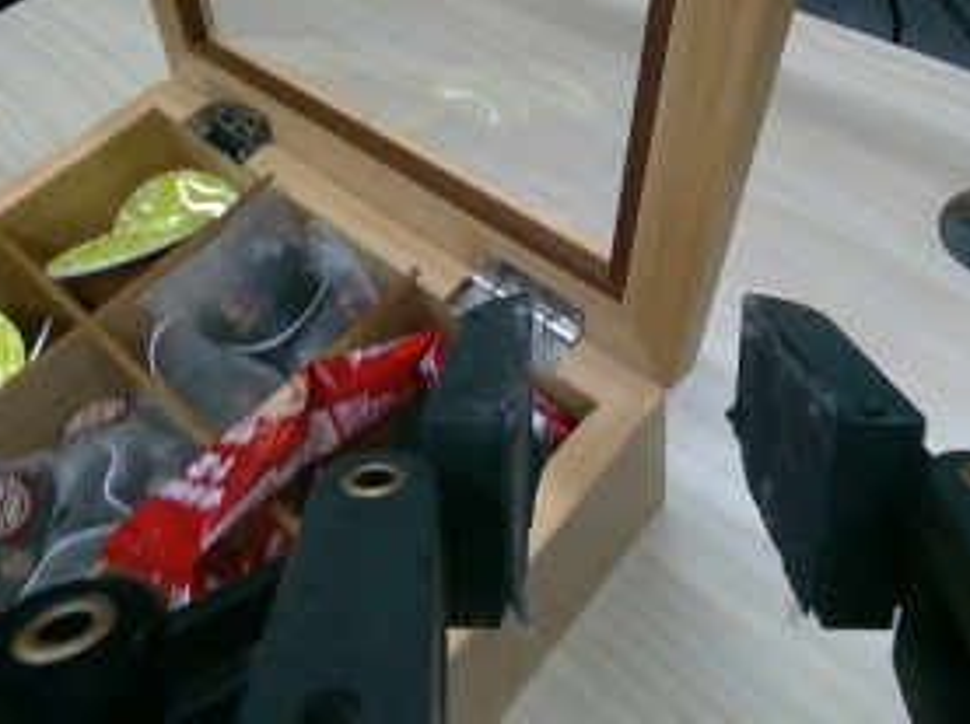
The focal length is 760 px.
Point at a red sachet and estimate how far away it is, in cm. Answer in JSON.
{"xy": [344, 389], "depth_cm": 19.7}
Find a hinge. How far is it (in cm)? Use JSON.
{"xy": [495, 278], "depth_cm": 21.1}
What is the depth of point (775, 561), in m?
0.234
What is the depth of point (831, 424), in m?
0.074
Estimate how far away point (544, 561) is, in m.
0.177
